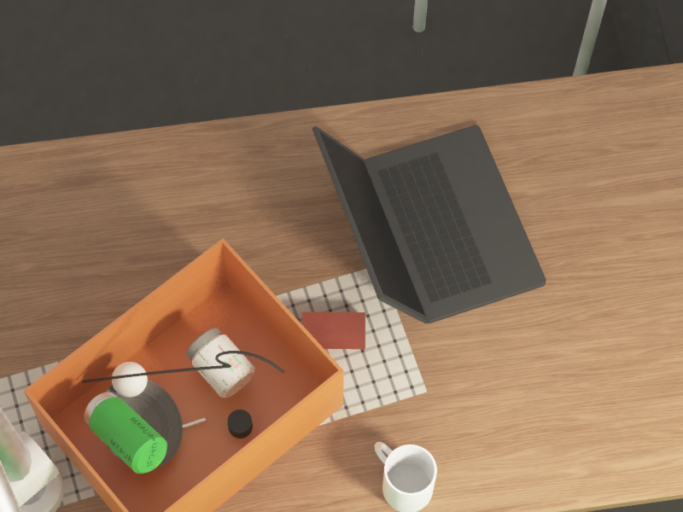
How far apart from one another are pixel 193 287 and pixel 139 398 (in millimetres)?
202

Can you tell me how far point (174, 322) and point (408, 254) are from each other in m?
0.415

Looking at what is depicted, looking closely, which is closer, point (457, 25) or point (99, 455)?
point (99, 455)

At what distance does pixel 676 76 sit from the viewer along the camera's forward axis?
10.032 ft

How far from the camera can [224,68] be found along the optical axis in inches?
149.02

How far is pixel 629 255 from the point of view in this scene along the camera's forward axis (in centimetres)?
291.4

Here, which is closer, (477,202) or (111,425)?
(111,425)

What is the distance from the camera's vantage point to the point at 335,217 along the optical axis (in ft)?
9.646

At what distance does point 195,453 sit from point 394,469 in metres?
0.327

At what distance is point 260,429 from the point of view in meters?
2.780

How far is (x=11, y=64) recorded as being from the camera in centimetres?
378.6

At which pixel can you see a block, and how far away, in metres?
[336, 328], 2.817 metres

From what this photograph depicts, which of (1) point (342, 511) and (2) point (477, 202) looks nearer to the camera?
(1) point (342, 511)

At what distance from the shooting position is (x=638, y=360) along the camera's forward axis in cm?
283.7

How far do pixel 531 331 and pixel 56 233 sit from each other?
0.833 m

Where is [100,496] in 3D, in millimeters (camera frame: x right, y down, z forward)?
(-389, 388, 2727)

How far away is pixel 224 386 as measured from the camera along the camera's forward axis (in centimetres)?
271.4

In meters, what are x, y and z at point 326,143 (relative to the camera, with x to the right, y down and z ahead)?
(-0.025, -0.186, 2.802)

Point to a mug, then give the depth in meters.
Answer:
(407, 476), 2.749 meters
